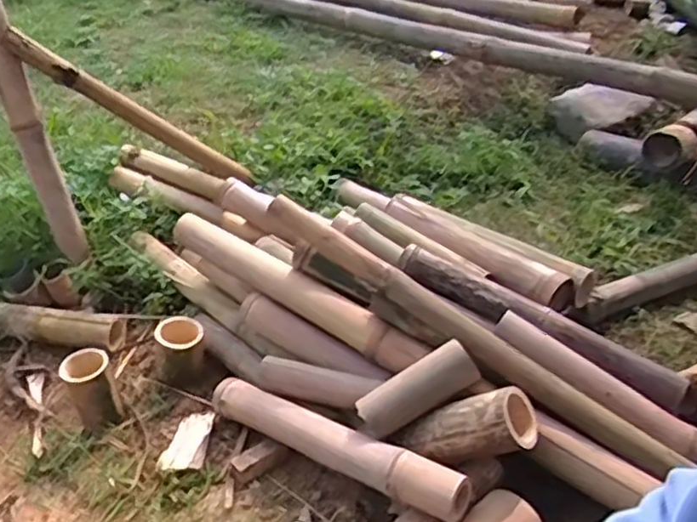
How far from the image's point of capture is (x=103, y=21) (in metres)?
2.34

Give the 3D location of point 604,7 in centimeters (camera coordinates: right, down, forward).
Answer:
(73.8, -73.5, 201.7)

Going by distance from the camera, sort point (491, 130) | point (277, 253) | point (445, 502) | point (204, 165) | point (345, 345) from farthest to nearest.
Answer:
point (491, 130)
point (204, 165)
point (277, 253)
point (345, 345)
point (445, 502)

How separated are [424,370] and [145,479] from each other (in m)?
0.46

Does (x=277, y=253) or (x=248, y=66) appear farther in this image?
(x=248, y=66)

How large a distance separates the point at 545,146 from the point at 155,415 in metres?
1.09

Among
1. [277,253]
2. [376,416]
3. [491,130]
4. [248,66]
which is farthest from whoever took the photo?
[248,66]

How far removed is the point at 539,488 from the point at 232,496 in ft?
1.44

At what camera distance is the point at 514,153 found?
1645mm

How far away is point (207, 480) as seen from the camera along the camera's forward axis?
102.5 centimetres

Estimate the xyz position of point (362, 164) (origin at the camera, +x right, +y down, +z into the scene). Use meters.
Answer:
(0.031, -0.223, 1.578)

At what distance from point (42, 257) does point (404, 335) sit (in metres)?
0.75

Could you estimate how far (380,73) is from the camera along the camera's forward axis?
6.370 ft

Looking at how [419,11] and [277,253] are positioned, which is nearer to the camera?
[277,253]

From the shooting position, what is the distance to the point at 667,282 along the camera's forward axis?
4.150 feet

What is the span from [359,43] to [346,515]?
1506mm

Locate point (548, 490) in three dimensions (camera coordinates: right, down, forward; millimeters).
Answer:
(269, 310, 935)

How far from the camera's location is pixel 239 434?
1112 mm

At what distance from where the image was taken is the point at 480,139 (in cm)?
168.0

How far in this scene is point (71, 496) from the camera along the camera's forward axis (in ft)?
3.28

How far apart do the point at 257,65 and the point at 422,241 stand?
102.8cm

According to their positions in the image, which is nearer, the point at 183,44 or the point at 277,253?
the point at 277,253

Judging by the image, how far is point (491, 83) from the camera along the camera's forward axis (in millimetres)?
1824
